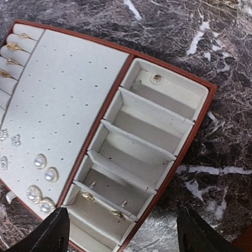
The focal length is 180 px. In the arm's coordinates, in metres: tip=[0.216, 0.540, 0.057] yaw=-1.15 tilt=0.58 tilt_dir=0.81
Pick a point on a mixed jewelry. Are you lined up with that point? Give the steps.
Mixed jewelry: pixel (33, 194)
Spot straight below the gripper: (136, 197)
Offset right in the picture ≈ -0.079 m
Offset up in the picture ≈ 0.000 m
Picture right, in the arm's axes = (cos(yaw), sin(yaw)) = (cos(-1.15), sin(-1.15)) = (0.408, -0.913)
Picture up, in the arm's axes = (-sin(yaw), cos(yaw)) = (0.913, 0.408)
Move = offset right × picture right + offset up × picture up = -0.079 × (0.408, -0.913) + 0.000 × (0.913, 0.408) = (-0.032, 0.072) m
Goal = tip + move = (0.216, 0.540) + (-0.032, 0.072) = (0.184, 0.612) m
Distance to move = √((-0.032)² + 0.072²) = 0.079 m
Lined up (within 0.02 m)? 0.079 ≥ 0.02, so no
